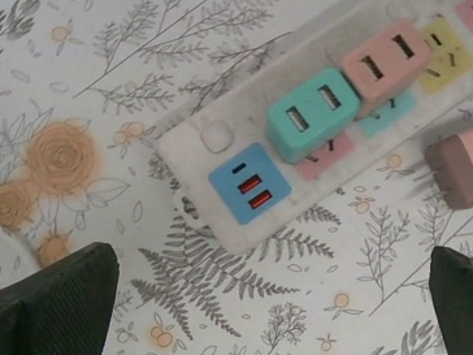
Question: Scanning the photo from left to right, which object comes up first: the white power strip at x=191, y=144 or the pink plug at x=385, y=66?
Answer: the white power strip

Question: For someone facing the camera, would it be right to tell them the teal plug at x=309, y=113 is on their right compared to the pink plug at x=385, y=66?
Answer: yes

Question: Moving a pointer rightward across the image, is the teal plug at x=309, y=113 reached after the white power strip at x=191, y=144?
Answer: yes

